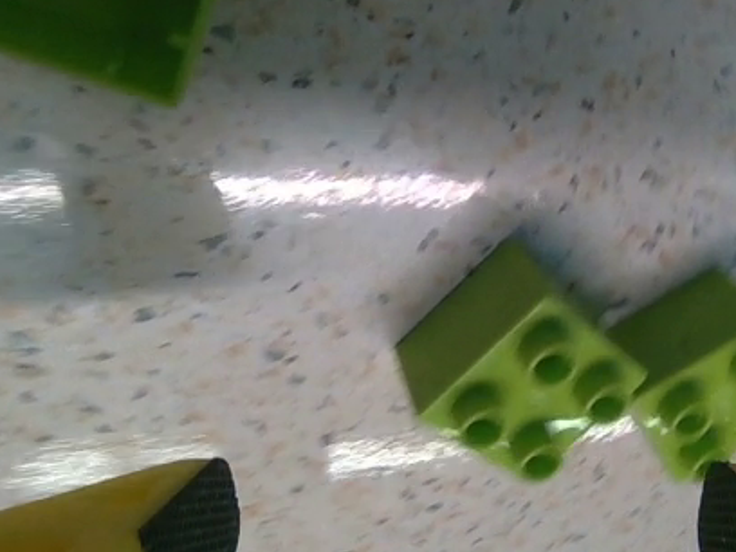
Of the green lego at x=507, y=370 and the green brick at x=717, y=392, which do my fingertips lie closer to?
The green lego.
